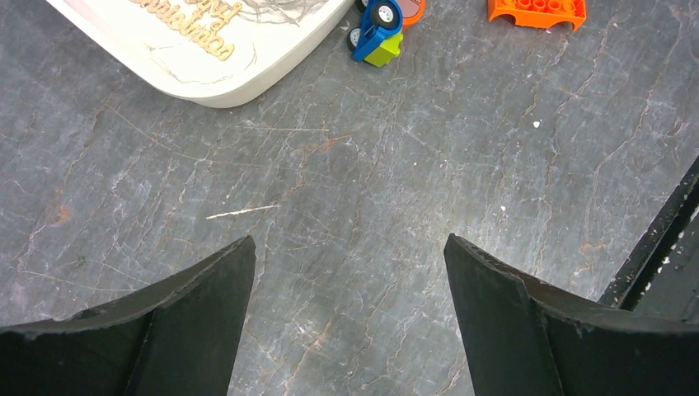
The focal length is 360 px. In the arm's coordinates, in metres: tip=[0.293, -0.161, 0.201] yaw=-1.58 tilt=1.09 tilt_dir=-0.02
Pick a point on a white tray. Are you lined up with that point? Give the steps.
White tray: pixel (275, 30)
Going straight down, the gripper lands at: (351, 262)
Gap right in the image ~ -0.077 m
Gap up in the image ~ 0.236 m
Image right, in the arm's axes = (cos(yaw), sin(yaw)) = (cos(-1.58), sin(-1.58)) = (-0.009, -1.000)
Image up, in the arm's axes = (-sin(yaw), cos(yaw)) = (1.000, -0.009)
Move = gap right * image right + gap up * image up = -0.077 * (-0.009, -1.000) + 0.236 * (1.000, -0.009) = (0.237, 0.075) m
Goal = tip + move = (0.293, -0.161) + (0.237, 0.075) = (0.530, -0.086) m
Distance to move = sqrt(0.237**2 + 0.075**2) = 0.249 m
Lined up (within 0.02 m)? 0.249 >= 0.02, so no
